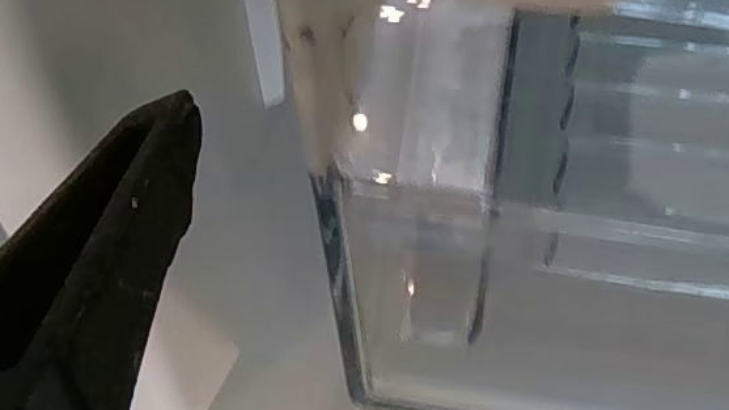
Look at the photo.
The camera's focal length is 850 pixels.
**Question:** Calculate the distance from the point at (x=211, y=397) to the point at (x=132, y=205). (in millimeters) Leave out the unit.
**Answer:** 107

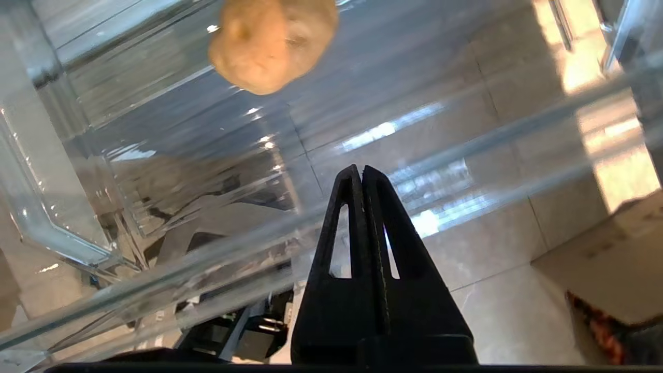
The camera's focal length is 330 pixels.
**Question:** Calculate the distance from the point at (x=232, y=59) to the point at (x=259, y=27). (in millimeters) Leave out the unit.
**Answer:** 28

